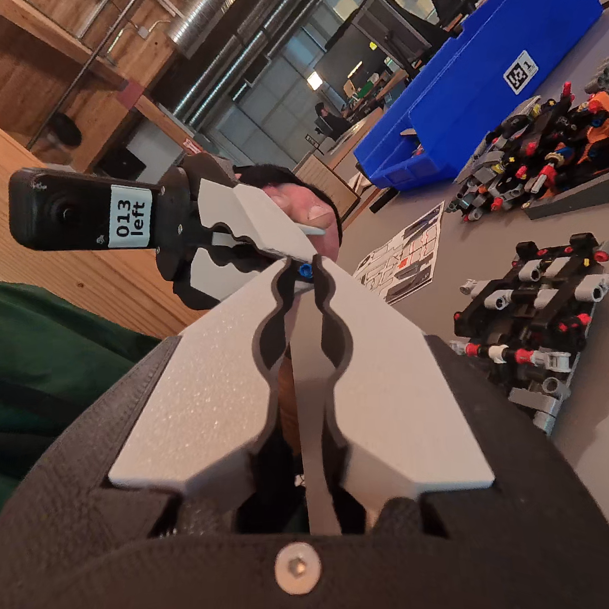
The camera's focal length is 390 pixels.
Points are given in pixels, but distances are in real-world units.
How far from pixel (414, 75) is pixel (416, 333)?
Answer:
approximately 191.9 cm
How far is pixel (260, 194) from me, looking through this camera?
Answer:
approximately 18.7 cm
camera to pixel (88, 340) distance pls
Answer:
approximately 38.0 cm
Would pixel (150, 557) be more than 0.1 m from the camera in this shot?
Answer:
nope
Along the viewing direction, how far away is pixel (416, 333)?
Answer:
approximately 9.6 cm
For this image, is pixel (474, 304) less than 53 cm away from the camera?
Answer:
yep
